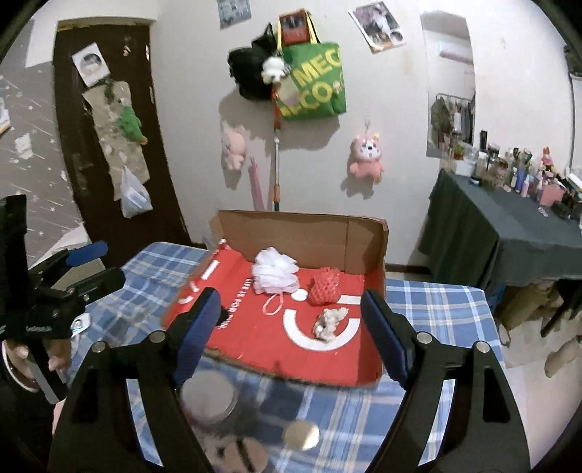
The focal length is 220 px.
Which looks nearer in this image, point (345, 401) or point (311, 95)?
point (345, 401)

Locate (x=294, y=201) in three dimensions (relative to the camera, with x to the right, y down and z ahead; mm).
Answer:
(31, -187, 1384)

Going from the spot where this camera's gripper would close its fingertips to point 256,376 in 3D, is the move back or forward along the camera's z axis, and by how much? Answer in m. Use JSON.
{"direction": "forward", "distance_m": 0.154}

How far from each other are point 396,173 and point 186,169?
1409 mm

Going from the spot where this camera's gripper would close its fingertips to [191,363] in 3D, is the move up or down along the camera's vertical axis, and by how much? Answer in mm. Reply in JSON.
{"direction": "down", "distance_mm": 17}

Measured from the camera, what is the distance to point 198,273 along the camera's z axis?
0.426 m

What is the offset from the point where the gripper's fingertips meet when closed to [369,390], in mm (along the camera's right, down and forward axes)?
(114, 192, 119)

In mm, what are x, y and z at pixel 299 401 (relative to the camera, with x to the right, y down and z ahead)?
(15, 238, 250)

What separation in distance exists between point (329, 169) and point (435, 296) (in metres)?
0.964

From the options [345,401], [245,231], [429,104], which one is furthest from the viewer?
[429,104]

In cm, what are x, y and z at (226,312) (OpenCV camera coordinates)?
(-11.6, 14.9, 38.8)

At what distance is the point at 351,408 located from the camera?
232 millimetres

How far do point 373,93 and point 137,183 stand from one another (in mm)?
1422

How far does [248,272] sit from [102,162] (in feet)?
4.008

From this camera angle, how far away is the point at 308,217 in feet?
1.404

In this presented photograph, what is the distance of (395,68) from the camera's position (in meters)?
0.799

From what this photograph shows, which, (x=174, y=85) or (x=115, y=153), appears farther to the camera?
(x=174, y=85)

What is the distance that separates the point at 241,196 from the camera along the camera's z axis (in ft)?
4.845

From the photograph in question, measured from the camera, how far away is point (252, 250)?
51.4cm

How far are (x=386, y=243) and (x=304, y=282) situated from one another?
0.187 meters

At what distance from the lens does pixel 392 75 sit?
2.707ft

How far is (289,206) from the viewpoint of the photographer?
1412 millimetres

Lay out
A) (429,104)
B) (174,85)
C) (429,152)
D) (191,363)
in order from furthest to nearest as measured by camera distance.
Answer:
(174,85), (429,152), (429,104), (191,363)

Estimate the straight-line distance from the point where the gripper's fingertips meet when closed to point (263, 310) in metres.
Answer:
0.301

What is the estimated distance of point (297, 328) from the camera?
1.202 ft

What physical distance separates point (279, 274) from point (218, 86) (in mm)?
1243

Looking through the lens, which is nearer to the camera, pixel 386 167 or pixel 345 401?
pixel 345 401
